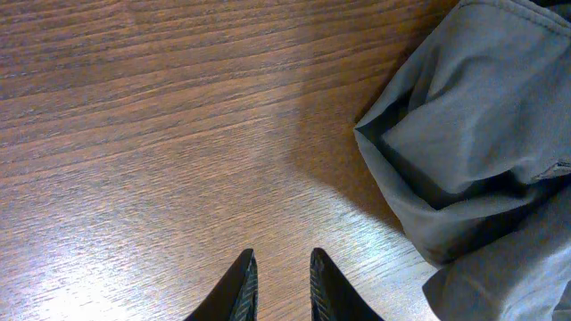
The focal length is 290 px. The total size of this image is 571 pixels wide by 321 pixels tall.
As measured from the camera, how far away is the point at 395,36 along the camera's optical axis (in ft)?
0.502

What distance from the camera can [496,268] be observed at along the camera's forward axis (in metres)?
0.133

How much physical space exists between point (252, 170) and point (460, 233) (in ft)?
0.364

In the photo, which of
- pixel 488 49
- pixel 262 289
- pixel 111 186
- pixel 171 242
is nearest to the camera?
pixel 488 49

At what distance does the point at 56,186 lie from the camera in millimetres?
130

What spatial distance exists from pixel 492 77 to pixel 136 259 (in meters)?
0.189

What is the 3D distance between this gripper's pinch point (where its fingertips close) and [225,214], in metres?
0.076

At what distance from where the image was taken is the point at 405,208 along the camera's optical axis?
0.473 feet

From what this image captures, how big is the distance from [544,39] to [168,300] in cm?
22.3

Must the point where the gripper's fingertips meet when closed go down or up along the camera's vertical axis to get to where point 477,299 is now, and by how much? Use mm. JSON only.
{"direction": "down", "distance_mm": 32}

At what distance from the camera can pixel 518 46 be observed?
0.362 ft

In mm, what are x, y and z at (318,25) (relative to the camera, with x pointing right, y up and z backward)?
(15, 65, -138)

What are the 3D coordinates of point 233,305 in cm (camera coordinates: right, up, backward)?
(-1.1, -3.0, -6.1)

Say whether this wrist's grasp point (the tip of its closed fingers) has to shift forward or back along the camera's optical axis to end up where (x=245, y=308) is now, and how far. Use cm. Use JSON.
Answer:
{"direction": "back", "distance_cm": 2.0}

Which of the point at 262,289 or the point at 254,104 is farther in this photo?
the point at 262,289

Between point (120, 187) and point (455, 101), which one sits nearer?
point (455, 101)

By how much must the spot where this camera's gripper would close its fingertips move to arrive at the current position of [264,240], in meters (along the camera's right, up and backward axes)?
(-0.012, -0.015, -0.084)

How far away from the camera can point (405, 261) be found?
233 millimetres

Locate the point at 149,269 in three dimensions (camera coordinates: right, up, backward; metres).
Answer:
(-0.077, -0.061, -0.161)

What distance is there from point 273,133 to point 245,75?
3.3 centimetres

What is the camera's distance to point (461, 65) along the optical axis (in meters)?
0.114

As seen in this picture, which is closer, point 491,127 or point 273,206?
point 491,127

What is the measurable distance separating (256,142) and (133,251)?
0.289 feet

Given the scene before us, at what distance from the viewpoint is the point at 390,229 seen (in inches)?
8.35

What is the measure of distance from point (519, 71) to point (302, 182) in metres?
0.111

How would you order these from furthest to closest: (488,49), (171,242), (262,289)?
(262,289)
(171,242)
(488,49)

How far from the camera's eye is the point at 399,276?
0.239 meters
